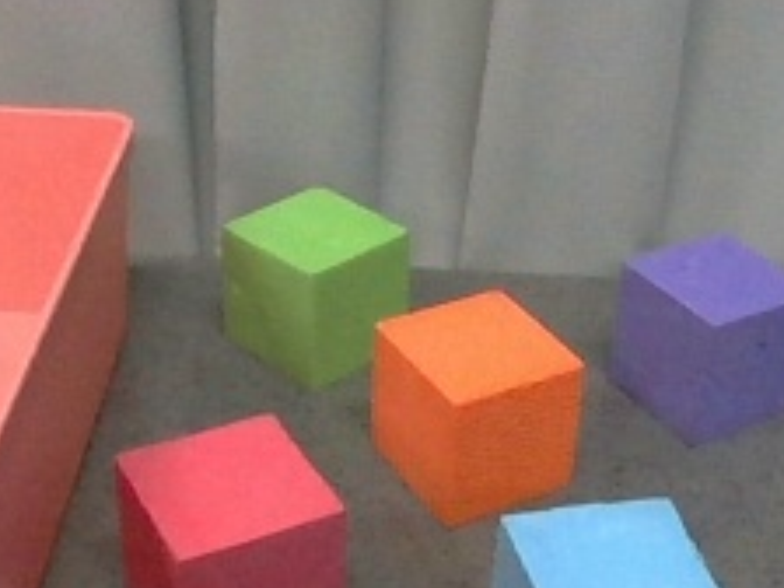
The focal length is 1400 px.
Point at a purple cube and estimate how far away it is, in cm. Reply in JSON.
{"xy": [715, 327], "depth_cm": 57.7}
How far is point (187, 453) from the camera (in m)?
0.484
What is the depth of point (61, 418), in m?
0.517
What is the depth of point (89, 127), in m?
0.611
